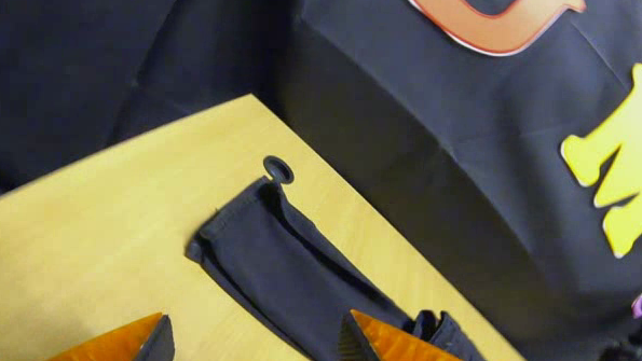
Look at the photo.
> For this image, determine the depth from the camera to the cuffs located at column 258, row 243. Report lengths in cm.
About 35.1 centimetres.
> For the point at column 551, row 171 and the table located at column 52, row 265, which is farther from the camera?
Looks like the point at column 551, row 171.
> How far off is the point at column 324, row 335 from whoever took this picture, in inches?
12.7 inches, roughly.
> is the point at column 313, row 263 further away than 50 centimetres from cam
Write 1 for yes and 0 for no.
0
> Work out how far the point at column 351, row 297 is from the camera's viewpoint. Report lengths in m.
0.393 metres, roughly.
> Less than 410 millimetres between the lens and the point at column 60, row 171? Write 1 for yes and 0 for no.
1
